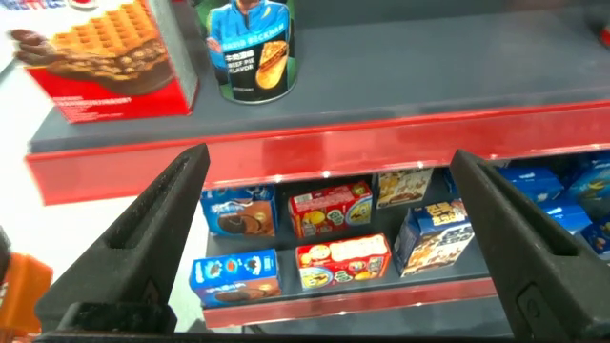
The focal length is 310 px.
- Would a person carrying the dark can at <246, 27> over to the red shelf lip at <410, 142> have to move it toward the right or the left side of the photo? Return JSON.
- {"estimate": "right"}
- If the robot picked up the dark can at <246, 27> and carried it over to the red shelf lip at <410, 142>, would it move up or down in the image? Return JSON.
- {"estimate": "down"}
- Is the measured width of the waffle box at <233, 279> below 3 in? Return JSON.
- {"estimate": false}
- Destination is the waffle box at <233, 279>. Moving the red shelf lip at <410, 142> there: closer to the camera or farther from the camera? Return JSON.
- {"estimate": "farther"}
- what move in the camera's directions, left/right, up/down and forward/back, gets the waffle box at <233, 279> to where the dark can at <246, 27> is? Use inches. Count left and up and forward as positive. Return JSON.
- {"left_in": -2.9, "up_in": 10.2, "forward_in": -11.1}
